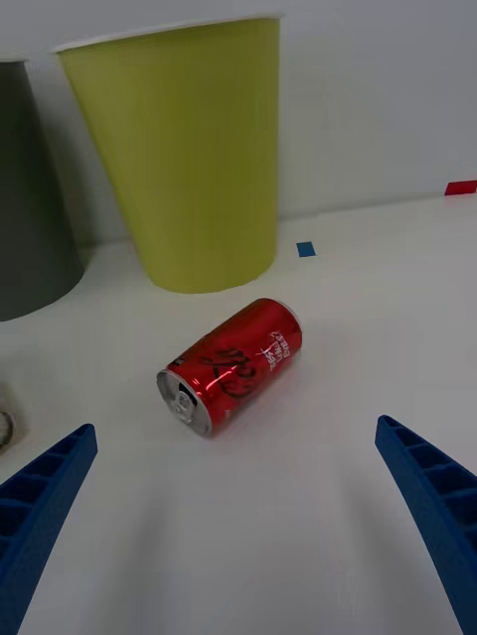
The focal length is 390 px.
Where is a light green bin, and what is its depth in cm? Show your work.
Location: (189, 149)
Edges: (166, 30), (209, 291)
Span in the image = sqrt((209 - 166)**2 + (291 - 30)**2) = 265 px
Physical span ~ 22.8 cm
Depth = focal length * physical span / span in the image = 390 * 22.8 / 265 = 33.6 cm
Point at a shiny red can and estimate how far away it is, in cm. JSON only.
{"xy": [233, 364], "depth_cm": 25.3}
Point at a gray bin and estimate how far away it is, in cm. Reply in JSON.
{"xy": [30, 198], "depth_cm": 39.0}
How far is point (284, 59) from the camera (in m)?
0.43
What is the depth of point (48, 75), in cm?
42.6
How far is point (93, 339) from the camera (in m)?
0.38
